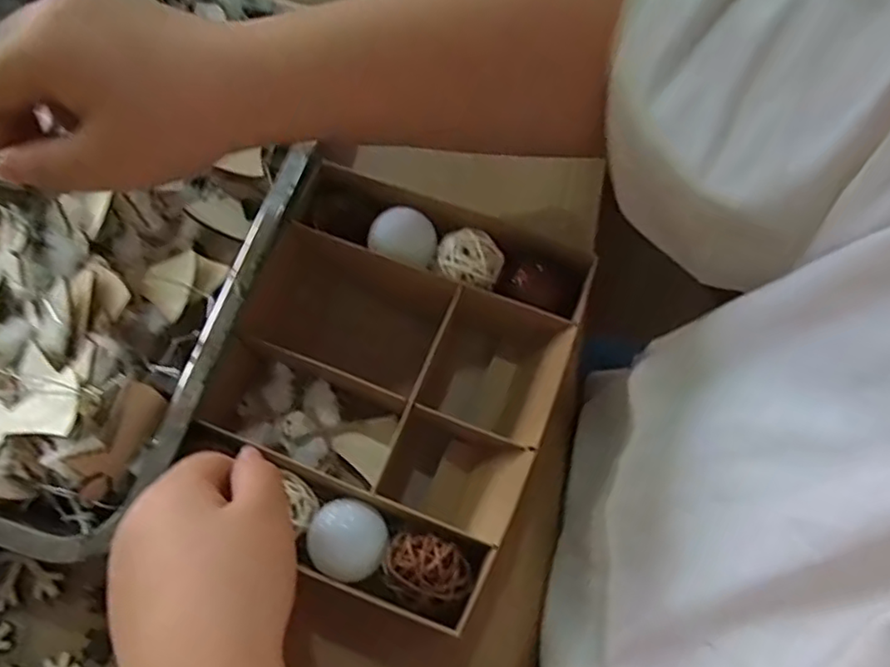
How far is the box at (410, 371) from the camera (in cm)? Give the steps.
Edges: (482, 214), (338, 587)
Actual size ≈ 21.5 cm
Apparent size = √((482 - 338)² + (587 - 214)²) = 400 px
Focal length ≈ 660 px
Depth = focal length × actual size / apparent size = 660 × 21.5 / 400 = 35.5 cm
